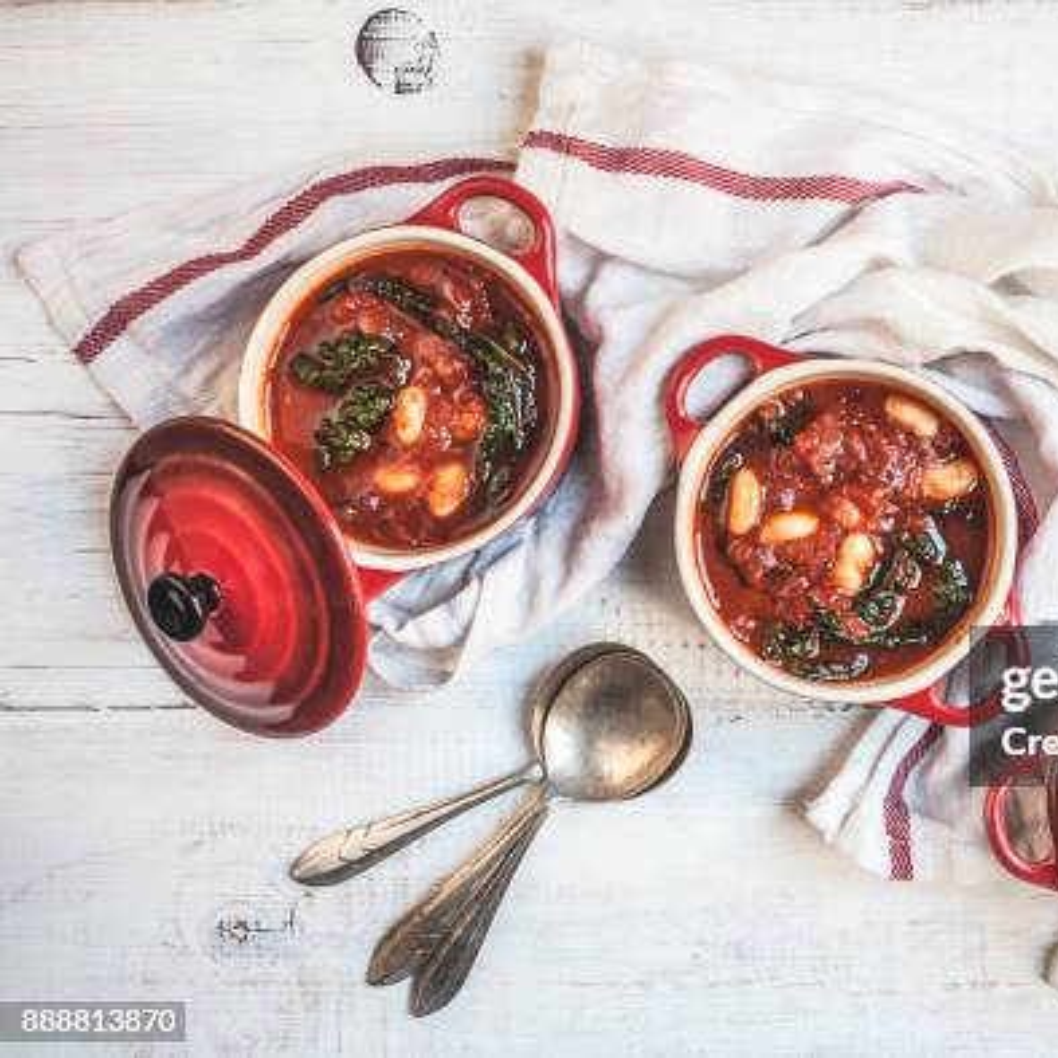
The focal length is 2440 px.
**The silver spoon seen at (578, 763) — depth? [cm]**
80.9

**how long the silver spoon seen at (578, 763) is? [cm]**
13.6

